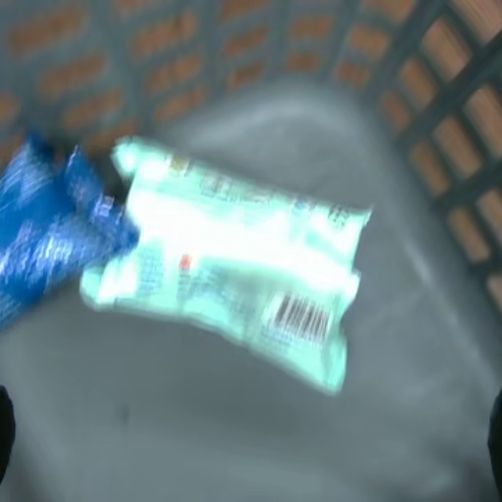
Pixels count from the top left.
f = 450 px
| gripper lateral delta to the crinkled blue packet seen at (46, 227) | 80 mm to the left |
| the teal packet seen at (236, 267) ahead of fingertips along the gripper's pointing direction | 109 mm |
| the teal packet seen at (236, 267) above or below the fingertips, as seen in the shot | above |
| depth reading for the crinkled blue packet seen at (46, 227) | 183 mm |
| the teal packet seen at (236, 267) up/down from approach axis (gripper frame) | 23 mm down |
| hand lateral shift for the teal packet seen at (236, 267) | 4 mm to the left |
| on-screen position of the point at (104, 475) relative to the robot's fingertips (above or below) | below |
